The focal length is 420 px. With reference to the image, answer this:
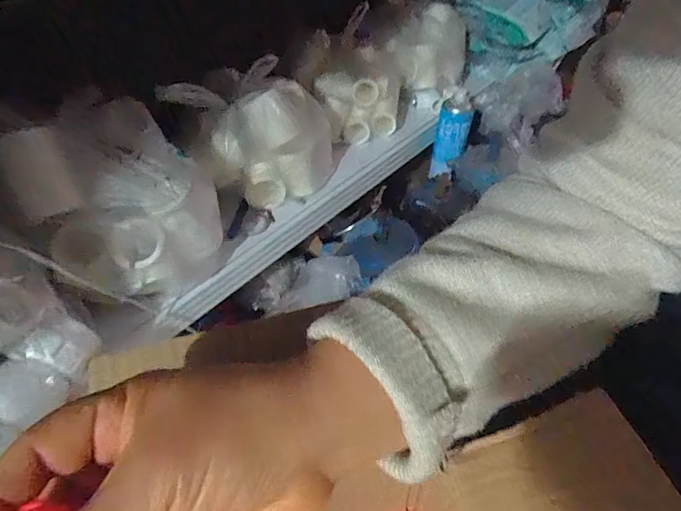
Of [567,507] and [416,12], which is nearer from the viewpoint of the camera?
[567,507]

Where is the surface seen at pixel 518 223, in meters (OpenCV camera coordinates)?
(0.092, -0.016, 0.216)

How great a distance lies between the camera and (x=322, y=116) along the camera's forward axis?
70.7 centimetres

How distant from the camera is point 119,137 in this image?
0.535m

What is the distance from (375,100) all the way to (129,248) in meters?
0.539

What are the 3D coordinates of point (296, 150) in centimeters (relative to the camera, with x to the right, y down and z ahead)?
(-7.0, -16.8, 66.9)

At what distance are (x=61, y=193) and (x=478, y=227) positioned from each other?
476 millimetres

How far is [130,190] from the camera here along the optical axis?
0.500 m

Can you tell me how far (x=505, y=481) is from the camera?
0.201m

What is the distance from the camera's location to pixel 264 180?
0.669 m

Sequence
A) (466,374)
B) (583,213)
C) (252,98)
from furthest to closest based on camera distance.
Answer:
(252,98), (583,213), (466,374)

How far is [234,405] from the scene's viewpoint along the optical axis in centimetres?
14.9

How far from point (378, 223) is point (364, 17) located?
488 mm

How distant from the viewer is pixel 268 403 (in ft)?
0.496

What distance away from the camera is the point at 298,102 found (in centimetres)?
67.4

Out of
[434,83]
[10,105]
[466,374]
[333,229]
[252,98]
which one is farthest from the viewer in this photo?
[434,83]

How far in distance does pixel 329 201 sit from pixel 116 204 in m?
0.348

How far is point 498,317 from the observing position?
0.187m

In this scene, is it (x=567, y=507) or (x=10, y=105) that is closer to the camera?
(x=567, y=507)

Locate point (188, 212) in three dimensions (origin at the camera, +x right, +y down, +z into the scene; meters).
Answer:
(-0.194, -0.054, 0.534)

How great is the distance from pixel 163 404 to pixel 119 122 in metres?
0.516

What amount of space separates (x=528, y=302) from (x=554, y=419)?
0.066 m

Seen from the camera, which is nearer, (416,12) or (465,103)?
(465,103)
